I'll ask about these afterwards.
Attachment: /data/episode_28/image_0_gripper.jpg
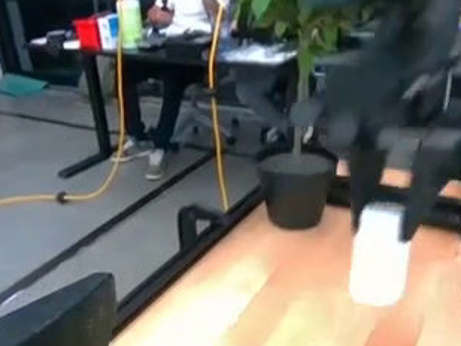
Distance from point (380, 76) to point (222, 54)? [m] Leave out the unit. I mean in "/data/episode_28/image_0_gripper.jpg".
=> 2.00
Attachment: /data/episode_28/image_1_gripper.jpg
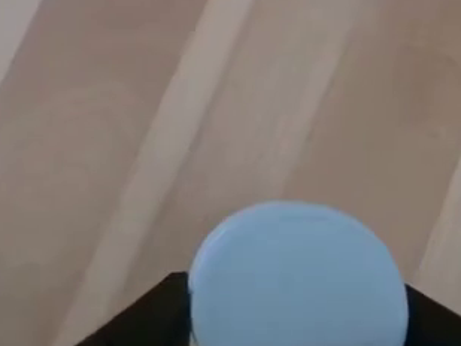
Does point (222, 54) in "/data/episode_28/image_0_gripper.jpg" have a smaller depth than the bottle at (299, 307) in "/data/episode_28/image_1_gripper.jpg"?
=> no
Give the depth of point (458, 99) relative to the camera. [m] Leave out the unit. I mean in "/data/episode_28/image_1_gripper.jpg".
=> 0.16
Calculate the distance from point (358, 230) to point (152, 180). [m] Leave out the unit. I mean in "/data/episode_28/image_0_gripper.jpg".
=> 2.63
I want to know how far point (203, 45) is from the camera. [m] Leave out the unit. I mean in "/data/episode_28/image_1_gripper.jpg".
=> 0.15
